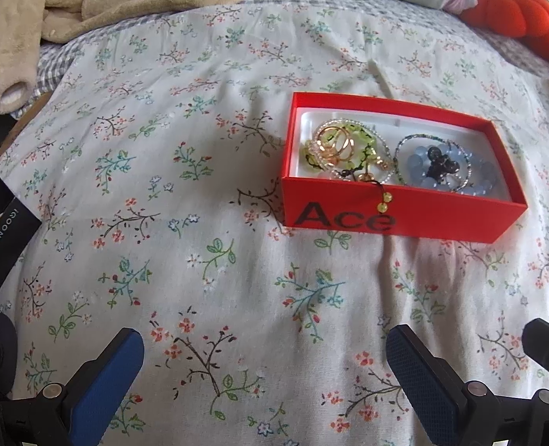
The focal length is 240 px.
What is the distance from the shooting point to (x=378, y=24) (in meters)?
0.358

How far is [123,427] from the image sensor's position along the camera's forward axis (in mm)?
126

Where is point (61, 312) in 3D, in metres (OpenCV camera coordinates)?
(-0.166, 0.067, 0.168)

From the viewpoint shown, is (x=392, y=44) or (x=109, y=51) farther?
(x=109, y=51)

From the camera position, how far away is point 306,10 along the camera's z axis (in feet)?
1.203

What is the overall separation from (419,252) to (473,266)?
48 mm

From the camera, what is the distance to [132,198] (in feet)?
0.730

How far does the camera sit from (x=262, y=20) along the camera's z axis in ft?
1.227

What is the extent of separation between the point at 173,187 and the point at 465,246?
244mm

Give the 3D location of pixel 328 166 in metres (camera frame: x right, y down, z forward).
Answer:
(0.037, -0.038, 0.188)

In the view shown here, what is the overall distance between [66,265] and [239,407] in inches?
7.01

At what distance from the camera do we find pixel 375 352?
0.160 metres

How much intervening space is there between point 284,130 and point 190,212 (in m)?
0.118

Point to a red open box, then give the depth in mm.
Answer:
(401, 216), 181 mm

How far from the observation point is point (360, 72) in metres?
0.347

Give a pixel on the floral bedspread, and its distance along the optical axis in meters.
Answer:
[196, 275], 0.189 meters

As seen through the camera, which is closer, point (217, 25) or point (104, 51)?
point (217, 25)

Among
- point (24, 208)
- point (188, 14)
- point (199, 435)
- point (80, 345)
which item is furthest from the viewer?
point (188, 14)

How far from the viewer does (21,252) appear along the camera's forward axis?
209 mm
